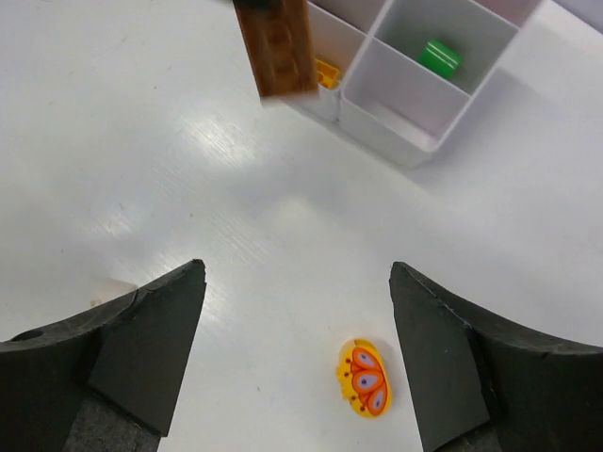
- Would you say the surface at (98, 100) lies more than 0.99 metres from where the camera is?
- no
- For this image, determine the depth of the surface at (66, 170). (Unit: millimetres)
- 393 millimetres
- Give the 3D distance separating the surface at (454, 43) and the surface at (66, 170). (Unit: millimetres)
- 406 millimetres
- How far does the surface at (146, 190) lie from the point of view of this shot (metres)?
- 0.386 metres
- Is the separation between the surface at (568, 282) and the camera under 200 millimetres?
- no
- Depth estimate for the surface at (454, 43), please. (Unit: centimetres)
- 31.7 centimetres
